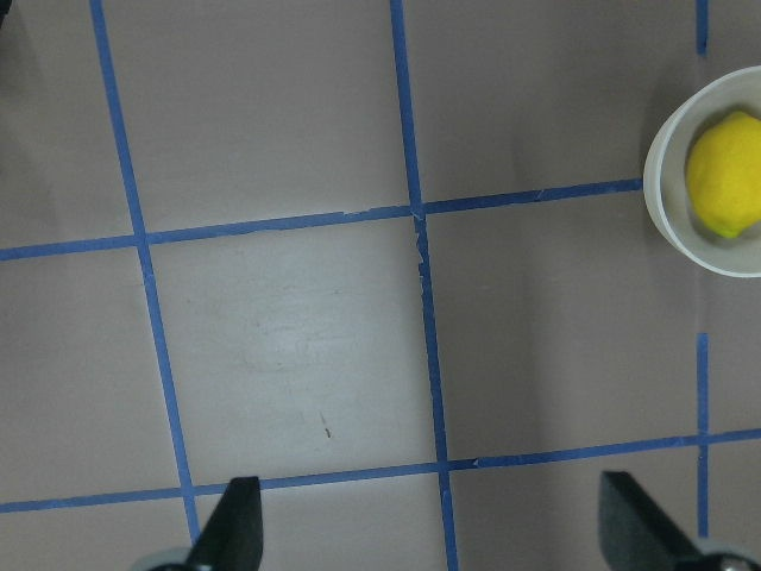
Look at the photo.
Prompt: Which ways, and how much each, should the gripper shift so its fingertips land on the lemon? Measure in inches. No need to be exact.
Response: right by 10, up by 5, forward by 11

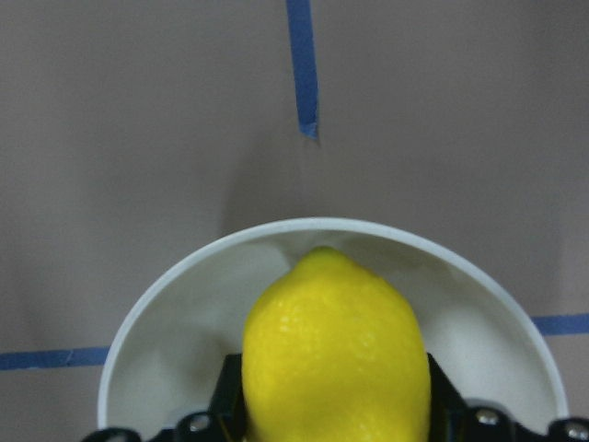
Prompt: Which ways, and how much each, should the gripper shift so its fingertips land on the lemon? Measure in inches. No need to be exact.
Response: right by 0, up by 1, back by 1

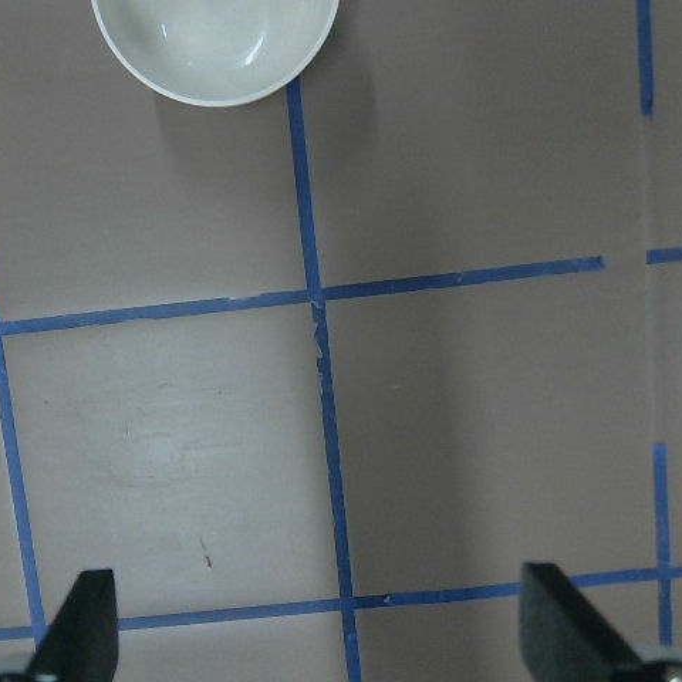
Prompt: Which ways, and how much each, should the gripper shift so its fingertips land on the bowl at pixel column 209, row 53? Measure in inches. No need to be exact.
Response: left by 2, up by 9, forward by 13

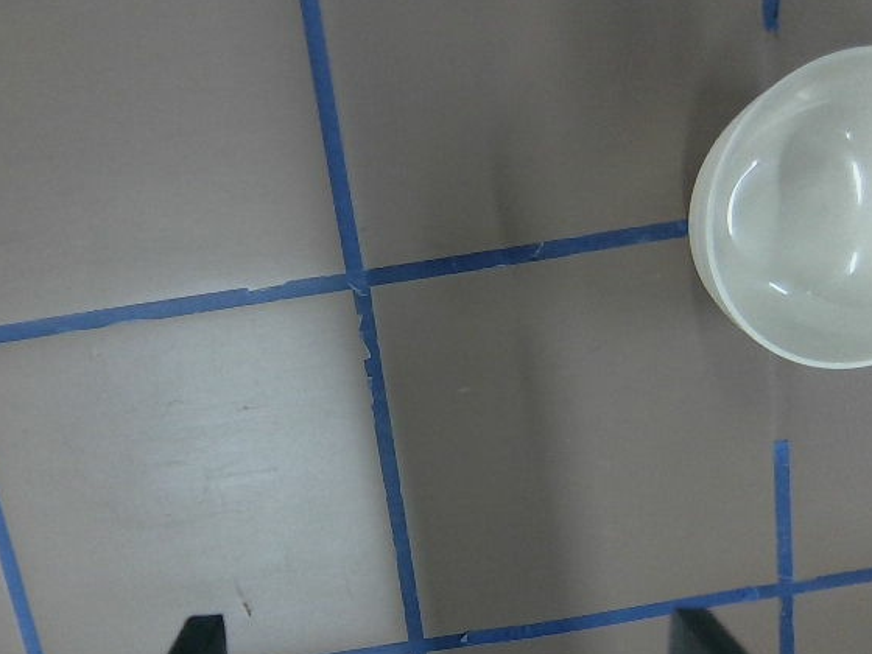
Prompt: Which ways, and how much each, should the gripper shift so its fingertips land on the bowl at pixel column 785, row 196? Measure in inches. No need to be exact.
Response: right by 8, up by 5, forward by 11

